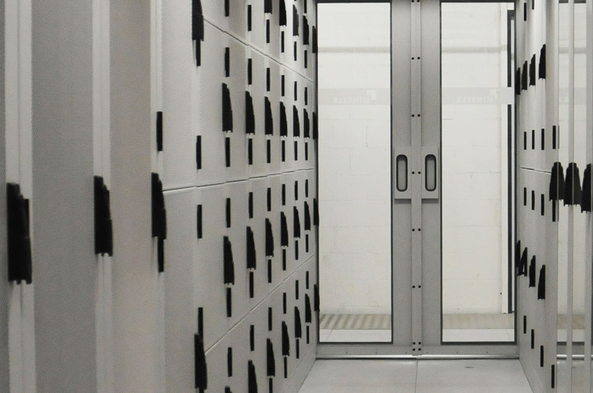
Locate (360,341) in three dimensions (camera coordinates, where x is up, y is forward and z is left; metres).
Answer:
(-1.12, 6.02, -0.50)

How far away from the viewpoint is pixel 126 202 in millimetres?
2284

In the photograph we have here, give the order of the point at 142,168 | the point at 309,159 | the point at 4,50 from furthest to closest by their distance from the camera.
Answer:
the point at 309,159 → the point at 142,168 → the point at 4,50

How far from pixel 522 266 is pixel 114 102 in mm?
3799

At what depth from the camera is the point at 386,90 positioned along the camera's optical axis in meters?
5.93

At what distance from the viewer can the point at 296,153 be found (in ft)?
16.5

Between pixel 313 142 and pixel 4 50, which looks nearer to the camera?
pixel 4 50

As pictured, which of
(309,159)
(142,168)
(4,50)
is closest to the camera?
(4,50)

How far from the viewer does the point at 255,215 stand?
150 inches

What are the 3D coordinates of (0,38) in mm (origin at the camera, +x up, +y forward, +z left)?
(303, 1594, 559)

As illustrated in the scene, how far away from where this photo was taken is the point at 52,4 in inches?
72.2

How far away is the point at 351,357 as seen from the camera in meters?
6.01

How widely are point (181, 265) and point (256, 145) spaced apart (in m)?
1.24

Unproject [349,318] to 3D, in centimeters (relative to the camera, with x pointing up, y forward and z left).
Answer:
(-94, 606, -42)

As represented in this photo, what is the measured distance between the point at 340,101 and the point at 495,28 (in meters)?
1.30

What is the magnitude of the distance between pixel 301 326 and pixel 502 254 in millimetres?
1714

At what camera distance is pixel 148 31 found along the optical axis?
242cm

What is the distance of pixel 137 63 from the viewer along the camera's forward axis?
2387 mm

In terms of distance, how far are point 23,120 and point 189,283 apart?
3.95 ft

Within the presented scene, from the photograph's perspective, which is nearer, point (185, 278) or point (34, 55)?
point (34, 55)

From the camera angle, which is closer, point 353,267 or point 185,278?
point 185,278

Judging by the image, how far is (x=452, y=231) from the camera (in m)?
5.87

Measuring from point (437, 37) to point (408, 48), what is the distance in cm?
24
